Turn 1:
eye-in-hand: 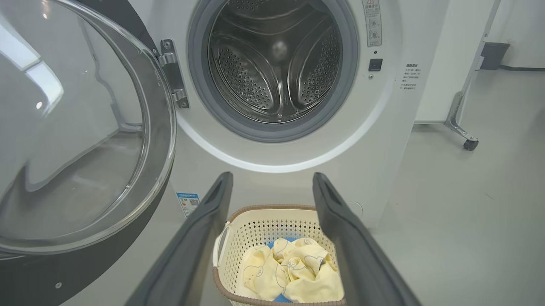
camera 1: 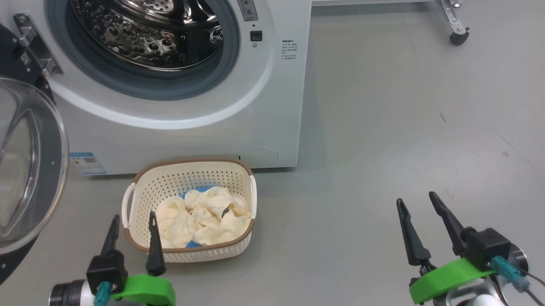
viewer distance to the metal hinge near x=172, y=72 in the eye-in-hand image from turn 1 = 42.9 cm.
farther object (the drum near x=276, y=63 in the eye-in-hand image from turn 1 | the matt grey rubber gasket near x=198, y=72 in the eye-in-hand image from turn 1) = The drum.
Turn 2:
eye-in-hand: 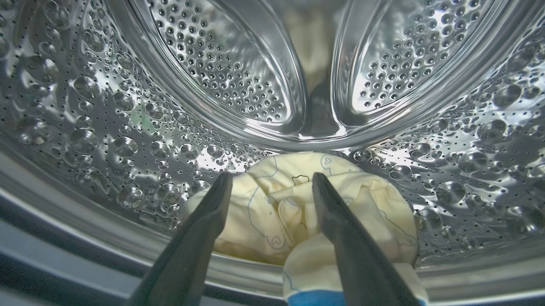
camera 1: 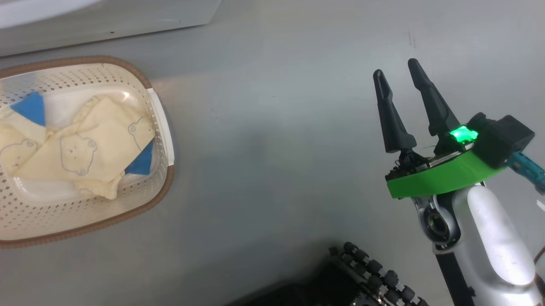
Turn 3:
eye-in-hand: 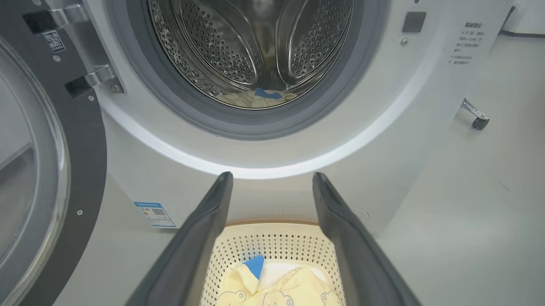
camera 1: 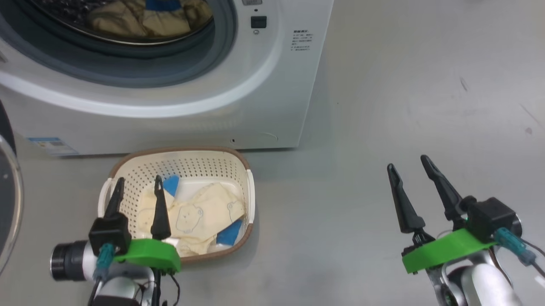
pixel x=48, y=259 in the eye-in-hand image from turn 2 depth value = 10.4 cm.
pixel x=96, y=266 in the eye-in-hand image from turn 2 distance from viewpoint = 11.8 cm.
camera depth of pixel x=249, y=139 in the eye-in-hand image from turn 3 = 35.9 cm.
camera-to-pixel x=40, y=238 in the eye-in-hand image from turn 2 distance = 10.5 cm.
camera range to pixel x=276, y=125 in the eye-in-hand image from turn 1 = 50.5 cm.
